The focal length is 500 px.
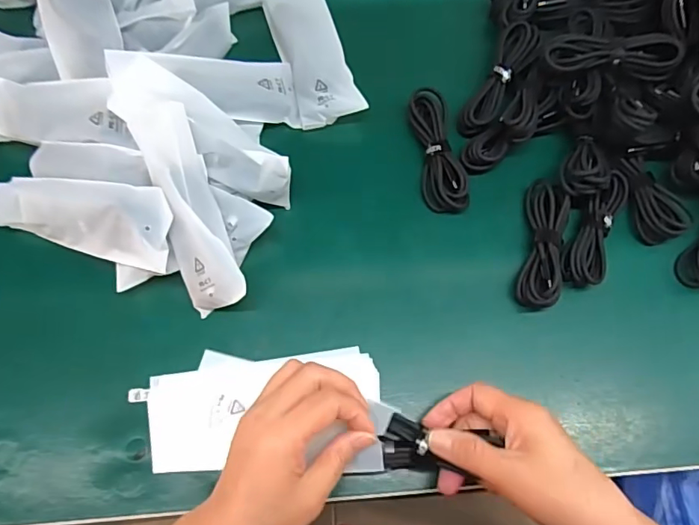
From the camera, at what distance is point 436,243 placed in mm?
441

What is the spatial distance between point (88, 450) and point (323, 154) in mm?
310

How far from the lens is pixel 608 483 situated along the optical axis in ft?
0.928

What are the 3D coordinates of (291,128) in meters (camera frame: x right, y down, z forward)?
(-0.052, -0.122, 0.474)

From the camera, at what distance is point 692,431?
1.219 feet

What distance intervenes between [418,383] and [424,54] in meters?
0.330

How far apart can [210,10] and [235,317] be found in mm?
295

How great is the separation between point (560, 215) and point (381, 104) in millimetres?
200

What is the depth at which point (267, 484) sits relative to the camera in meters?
0.281

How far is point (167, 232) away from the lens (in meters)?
0.388

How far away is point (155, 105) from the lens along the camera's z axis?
1.259ft

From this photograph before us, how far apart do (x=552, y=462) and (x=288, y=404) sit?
0.161 meters

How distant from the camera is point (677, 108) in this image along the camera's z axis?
0.434 meters

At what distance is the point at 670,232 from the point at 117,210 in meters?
0.444

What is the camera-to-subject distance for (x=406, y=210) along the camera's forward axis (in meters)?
0.456

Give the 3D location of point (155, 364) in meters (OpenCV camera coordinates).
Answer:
(-0.150, 0.080, 0.388)

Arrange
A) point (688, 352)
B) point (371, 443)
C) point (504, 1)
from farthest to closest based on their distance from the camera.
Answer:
1. point (504, 1)
2. point (688, 352)
3. point (371, 443)

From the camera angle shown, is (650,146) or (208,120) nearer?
(208,120)

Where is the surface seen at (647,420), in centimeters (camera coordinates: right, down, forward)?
(22.9, 12.2, 37.5)

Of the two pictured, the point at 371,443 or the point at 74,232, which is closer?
the point at 371,443

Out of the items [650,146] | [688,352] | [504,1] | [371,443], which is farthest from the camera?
[504,1]

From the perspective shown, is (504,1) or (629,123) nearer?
(629,123)

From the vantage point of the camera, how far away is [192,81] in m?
0.418
